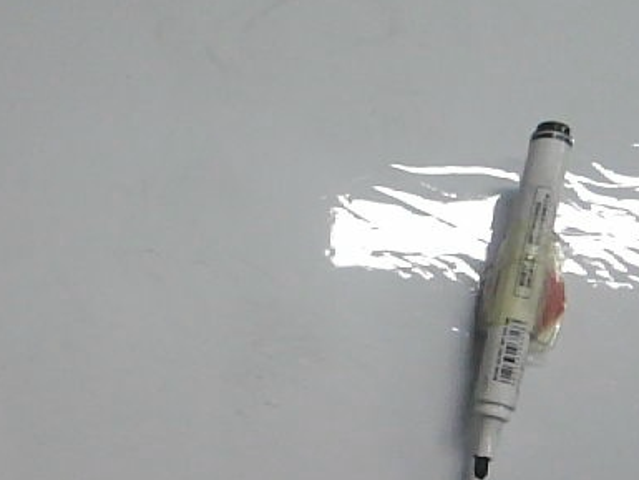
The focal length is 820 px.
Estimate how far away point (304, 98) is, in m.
0.34
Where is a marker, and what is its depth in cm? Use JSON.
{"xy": [513, 304], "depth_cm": 28.9}
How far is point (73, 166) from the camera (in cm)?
33.4
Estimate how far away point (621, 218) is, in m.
0.33
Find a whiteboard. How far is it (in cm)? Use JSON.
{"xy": [47, 263], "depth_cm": 32.1}
